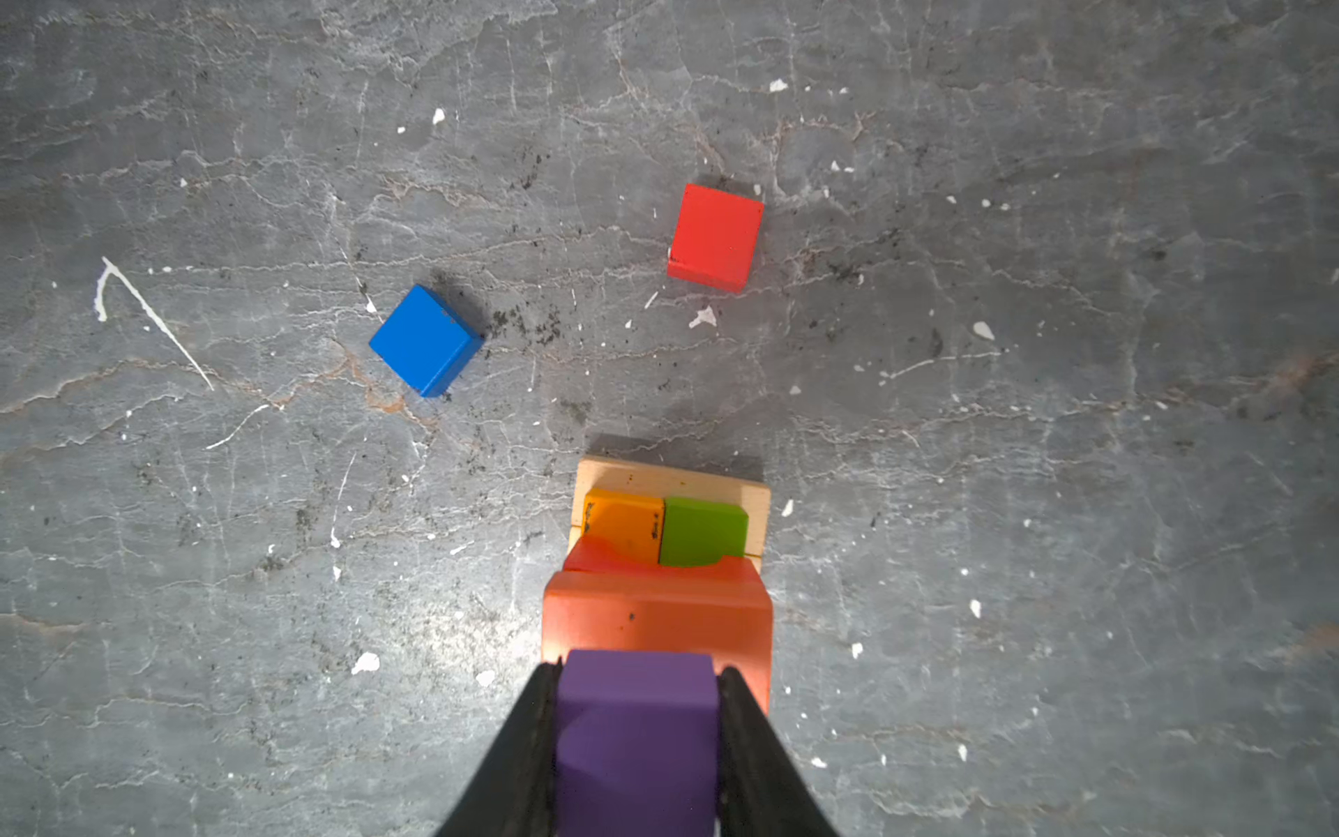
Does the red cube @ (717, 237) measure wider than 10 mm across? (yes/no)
Yes.
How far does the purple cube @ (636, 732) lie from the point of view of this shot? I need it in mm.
Approx. 84 mm.
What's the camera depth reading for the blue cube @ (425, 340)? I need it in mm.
Approx. 180 mm.
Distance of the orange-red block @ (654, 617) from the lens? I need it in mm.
Approx. 121 mm.
